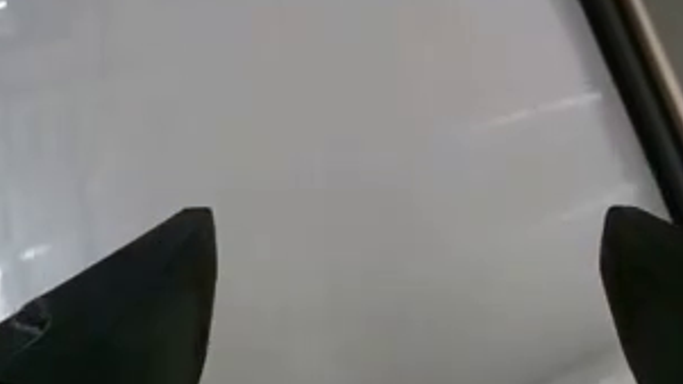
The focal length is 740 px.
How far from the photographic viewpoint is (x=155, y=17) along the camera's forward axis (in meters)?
0.37

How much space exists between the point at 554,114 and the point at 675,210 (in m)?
0.09

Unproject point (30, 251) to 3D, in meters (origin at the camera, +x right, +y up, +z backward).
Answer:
(-0.139, -0.026, -0.337)

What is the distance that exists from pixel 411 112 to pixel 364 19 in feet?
0.19

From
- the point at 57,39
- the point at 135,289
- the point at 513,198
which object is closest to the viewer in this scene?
the point at 135,289

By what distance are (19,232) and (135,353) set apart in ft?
0.95

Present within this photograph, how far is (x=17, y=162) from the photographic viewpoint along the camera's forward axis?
13.48 inches

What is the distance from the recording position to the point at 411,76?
0.39m

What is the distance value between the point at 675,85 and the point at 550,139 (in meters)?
0.09

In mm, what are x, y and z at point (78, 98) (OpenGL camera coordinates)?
(-125, 45, -353)

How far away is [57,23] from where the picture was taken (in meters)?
0.36

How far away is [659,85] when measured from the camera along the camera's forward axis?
1.358ft

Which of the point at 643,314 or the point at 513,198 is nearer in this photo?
the point at 643,314

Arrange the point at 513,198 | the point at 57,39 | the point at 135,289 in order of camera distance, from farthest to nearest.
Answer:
the point at 513,198 > the point at 57,39 > the point at 135,289

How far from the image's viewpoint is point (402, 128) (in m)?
0.39

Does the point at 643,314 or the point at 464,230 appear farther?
the point at 464,230

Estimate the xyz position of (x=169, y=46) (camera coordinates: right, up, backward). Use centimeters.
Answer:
(-8.6, 7.3, -36.7)

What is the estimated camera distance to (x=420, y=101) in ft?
1.28

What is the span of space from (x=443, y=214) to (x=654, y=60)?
0.16 m

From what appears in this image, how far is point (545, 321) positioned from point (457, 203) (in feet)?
0.25

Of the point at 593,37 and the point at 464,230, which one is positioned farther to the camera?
the point at 593,37

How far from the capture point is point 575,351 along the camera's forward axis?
0.39 metres

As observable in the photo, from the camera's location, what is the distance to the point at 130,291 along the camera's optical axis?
7.8 cm
